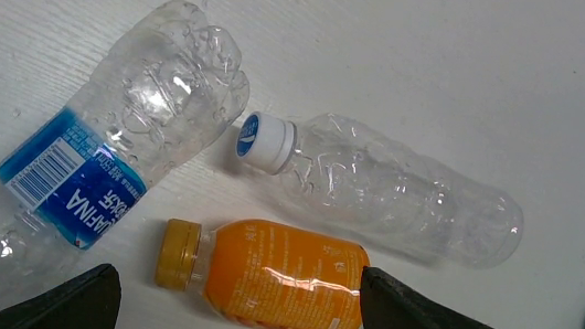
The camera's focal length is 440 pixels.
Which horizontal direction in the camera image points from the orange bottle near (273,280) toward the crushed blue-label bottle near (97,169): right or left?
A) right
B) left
B

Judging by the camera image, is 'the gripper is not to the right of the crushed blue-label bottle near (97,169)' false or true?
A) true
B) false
B

